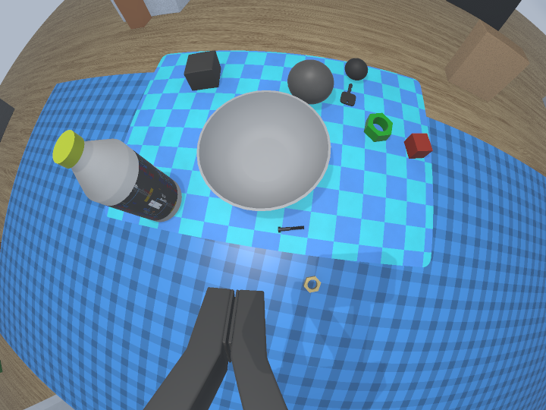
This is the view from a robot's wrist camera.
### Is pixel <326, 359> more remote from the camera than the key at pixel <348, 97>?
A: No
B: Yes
A

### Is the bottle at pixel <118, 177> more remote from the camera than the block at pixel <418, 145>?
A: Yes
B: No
B

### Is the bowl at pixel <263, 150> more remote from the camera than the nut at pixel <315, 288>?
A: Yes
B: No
A

